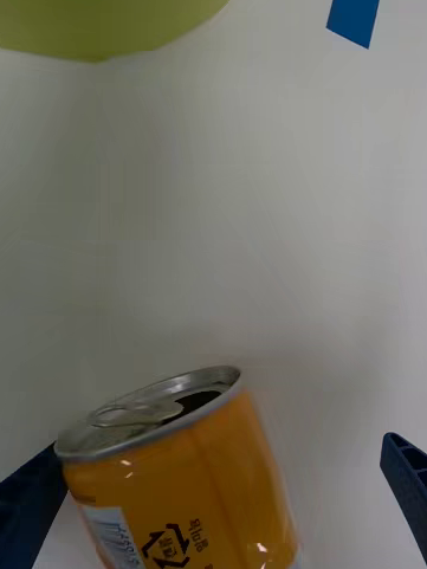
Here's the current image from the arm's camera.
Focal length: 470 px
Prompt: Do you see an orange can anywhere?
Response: Yes.

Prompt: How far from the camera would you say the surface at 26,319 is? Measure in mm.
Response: Its depth is about 140 millimetres.

